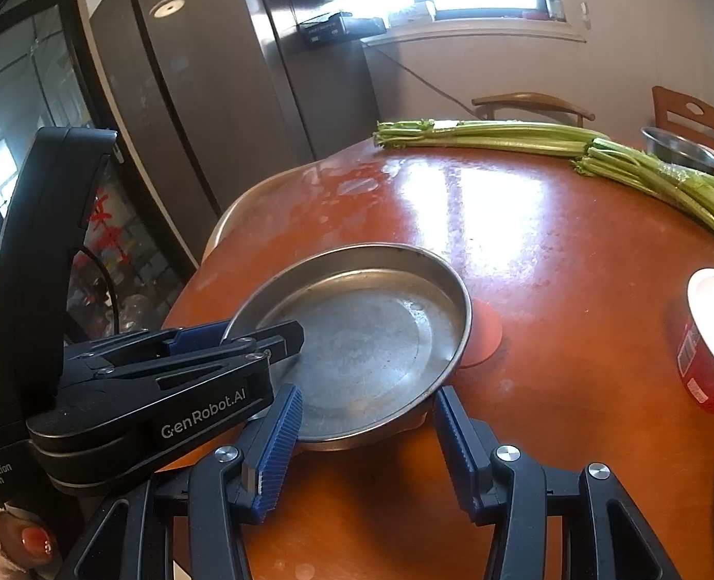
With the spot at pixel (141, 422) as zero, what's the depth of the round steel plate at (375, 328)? From the viewpoint, the round steel plate at (375, 328) is farther than the spot at pixel (141, 422) by approximately 11.8 cm.
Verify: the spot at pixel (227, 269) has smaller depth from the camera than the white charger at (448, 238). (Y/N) I don't see the white charger anywhere in the frame.
